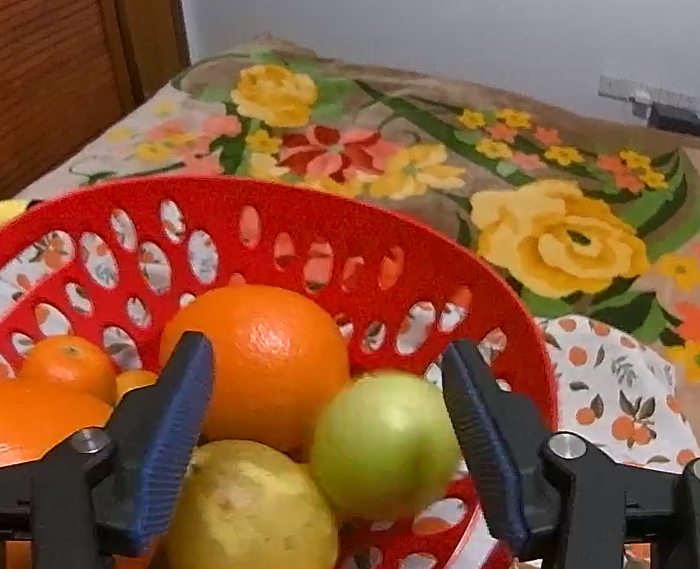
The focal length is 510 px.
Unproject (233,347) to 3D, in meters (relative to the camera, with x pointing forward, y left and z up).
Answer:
(0.203, 0.047, -0.026)

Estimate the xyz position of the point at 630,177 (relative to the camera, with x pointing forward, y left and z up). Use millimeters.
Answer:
(890, -564, 195)

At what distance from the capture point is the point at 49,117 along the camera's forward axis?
0.938 meters

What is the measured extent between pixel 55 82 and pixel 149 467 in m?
1.147

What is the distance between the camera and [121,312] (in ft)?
0.828

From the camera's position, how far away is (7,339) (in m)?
0.205

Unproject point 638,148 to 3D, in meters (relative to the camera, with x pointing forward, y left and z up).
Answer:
(0.968, -0.647, 0.280)

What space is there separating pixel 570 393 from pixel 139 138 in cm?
89.9

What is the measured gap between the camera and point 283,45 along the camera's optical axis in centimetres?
119.8

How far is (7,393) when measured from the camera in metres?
0.114

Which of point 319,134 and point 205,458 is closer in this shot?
point 205,458

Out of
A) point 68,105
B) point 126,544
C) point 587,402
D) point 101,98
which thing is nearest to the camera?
point 126,544

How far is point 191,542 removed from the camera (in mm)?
139

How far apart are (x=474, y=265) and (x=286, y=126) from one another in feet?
3.057

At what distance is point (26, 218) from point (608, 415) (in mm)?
511

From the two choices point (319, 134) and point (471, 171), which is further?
point (319, 134)

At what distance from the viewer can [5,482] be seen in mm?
69

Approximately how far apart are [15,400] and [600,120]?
123.4 centimetres

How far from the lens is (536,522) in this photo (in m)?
0.071

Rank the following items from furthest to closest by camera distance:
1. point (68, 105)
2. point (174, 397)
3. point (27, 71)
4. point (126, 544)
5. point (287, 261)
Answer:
point (68, 105) > point (27, 71) > point (287, 261) > point (174, 397) > point (126, 544)

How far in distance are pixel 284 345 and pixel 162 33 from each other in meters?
2.179

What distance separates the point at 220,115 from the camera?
1037 millimetres

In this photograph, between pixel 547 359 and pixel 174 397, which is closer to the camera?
pixel 174 397
